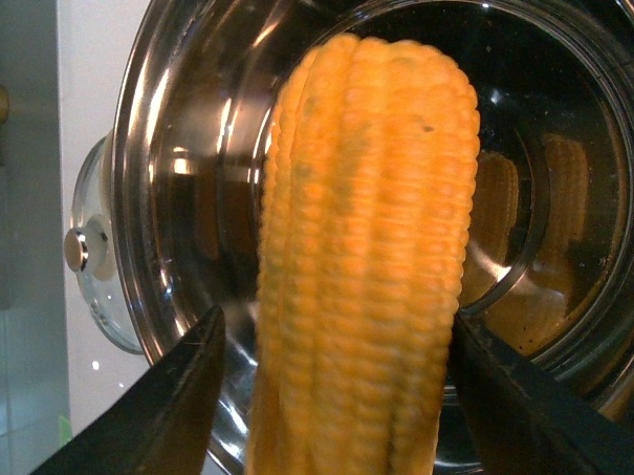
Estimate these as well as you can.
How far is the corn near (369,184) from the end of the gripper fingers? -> Approx. 3.6 cm
